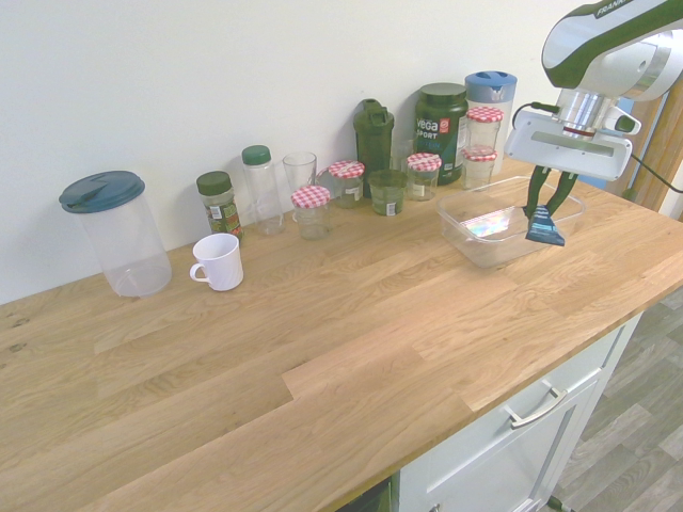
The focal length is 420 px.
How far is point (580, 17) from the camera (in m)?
0.525
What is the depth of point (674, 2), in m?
0.405
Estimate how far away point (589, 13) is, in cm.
51.1
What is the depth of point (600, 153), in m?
0.696
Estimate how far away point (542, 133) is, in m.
0.696
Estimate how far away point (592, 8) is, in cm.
50.9
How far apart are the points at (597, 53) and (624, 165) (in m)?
0.266
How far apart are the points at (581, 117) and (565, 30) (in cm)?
16.2
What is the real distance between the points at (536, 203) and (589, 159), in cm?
10.7
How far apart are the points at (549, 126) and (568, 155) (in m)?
0.061
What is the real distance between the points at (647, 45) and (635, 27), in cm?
10.6
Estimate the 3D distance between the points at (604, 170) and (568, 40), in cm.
26.6
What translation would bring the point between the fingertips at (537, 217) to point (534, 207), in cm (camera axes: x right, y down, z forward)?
-1.4, -1.6, -1.9
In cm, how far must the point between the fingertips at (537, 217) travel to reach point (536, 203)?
3.4
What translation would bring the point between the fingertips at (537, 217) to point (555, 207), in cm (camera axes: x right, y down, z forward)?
2.2, -1.5, -2.3
